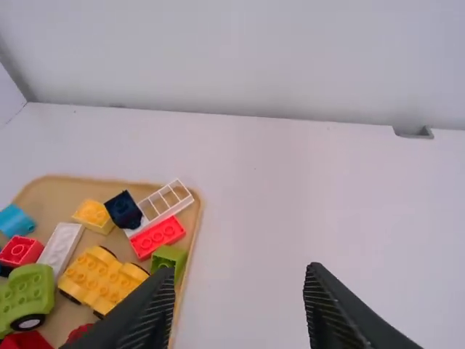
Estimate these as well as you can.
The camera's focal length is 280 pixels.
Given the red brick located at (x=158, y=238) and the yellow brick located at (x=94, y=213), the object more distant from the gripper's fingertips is the yellow brick.
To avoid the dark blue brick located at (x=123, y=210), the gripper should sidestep right.
